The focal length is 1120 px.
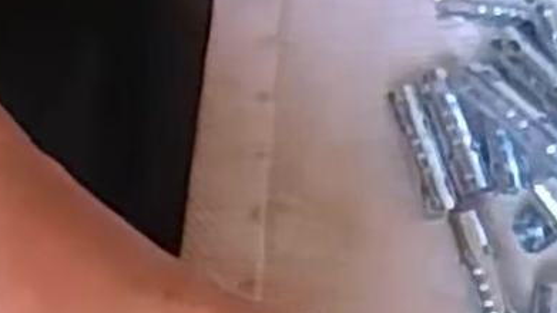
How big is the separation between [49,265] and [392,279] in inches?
4.48

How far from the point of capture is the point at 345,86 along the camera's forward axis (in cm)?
33.0

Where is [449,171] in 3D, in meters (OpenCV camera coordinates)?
(0.048, 0.004, 0.317)

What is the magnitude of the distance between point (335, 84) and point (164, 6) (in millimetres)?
156

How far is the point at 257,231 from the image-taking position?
0.316 m

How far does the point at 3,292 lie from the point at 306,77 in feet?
0.434

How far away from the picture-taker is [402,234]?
0.314 meters

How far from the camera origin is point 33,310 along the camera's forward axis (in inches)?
8.94

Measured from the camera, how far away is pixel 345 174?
0.320 metres

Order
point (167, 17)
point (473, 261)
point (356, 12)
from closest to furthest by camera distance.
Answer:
point (473, 261)
point (356, 12)
point (167, 17)

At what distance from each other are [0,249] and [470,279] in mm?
135

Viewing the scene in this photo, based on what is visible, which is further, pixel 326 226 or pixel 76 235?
pixel 326 226

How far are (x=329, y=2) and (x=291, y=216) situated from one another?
7.2cm

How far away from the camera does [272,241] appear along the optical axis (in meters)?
0.316

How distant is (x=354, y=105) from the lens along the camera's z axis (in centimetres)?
32.6

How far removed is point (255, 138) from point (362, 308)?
58mm

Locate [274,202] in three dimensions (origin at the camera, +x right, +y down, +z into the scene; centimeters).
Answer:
(-0.1, 1.3, 31.8)

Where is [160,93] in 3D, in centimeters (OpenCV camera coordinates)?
(-5.2, -2.8, 49.5)

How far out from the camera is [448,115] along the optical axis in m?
0.319

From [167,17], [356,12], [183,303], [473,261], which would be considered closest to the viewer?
[183,303]

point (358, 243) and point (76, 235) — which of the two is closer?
point (76, 235)

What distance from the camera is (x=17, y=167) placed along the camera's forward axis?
246 millimetres

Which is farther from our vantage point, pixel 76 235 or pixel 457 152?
pixel 457 152
